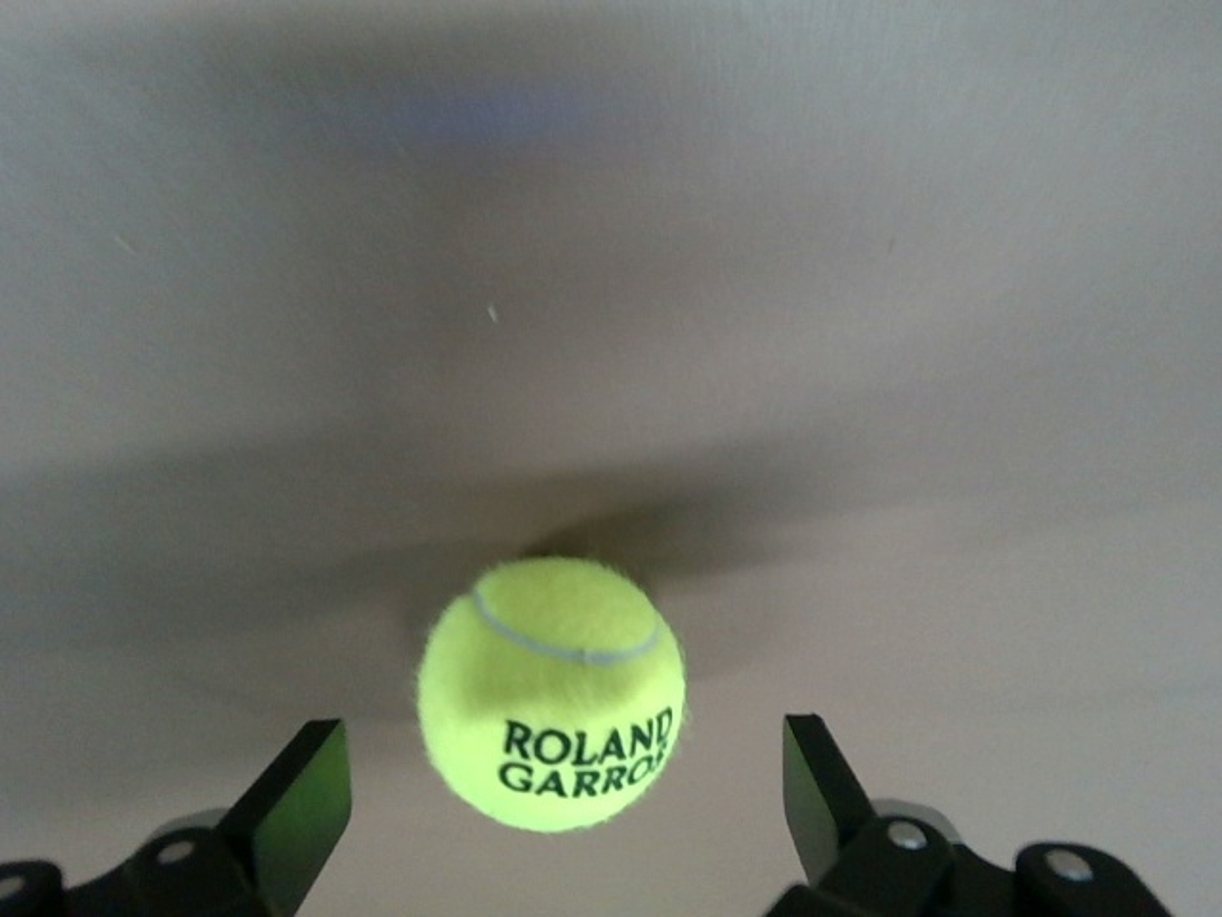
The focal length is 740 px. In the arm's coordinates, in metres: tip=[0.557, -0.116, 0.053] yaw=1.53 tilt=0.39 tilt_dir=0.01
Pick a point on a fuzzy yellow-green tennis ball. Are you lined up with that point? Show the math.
Fuzzy yellow-green tennis ball: at (548, 692)
Where the gripper would land: (566, 729)
Gap right in the picture ≈ -0.004 m
Gap up in the picture ≈ 0.007 m
Picture right, in the arm's axes = (cos(yaw), sin(yaw)) = (cos(1.53), sin(1.53)) = (0.041, 0.999)
Picture up, in the arm's axes = (-sin(yaw), cos(yaw)) = (-0.999, 0.041)
Move = gap right × picture right + gap up × picture up = -0.004 × (0.041, 0.999) + 0.007 × (-0.999, 0.041) = (-0.007, -0.004) m
New position = tip + move = (0.557, -0.116) + (-0.007, -0.004) = (0.550, -0.120) m
Distance to move = √((-0.007)² + (-0.004)²) = 0.008 m
Lined up (within 0.02 m)? 0.008 < 0.02, so yes
